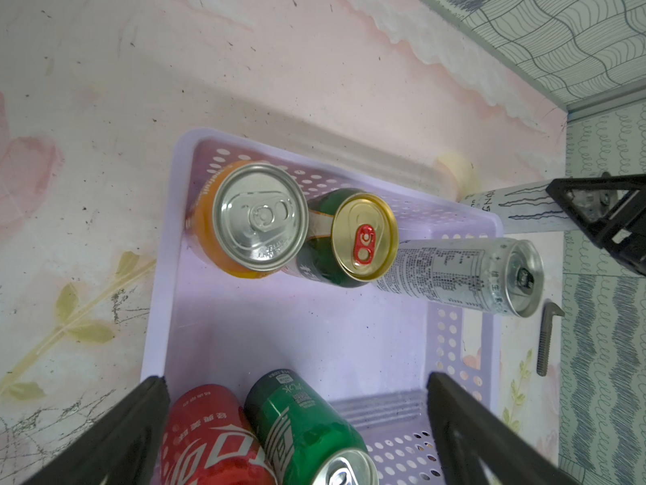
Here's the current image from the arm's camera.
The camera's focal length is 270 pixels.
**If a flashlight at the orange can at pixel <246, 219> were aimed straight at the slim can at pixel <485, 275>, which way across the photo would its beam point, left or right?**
right

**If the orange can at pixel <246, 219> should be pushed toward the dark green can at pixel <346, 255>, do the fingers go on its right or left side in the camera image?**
left

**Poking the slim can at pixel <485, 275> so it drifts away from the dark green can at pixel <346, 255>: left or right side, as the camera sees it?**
left

